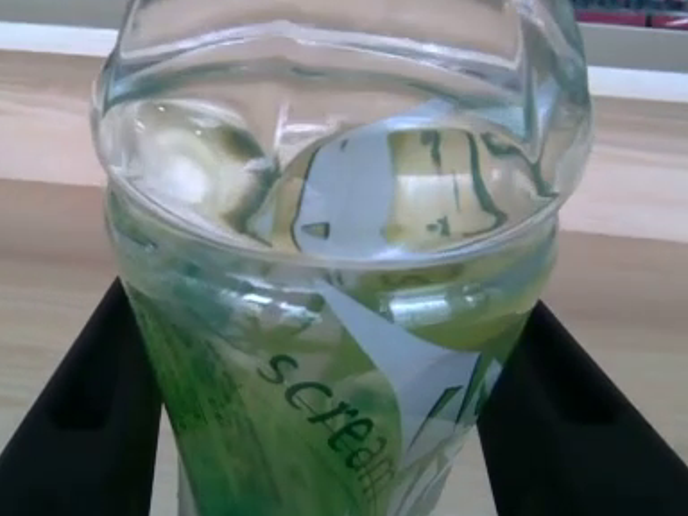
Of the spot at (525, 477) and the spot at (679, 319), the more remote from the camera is the spot at (679, 319).
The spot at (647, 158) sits 20 in from the camera.
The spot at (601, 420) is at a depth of 3 in.
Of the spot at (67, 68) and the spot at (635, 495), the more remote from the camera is the spot at (67, 68).
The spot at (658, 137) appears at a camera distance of 20 in.
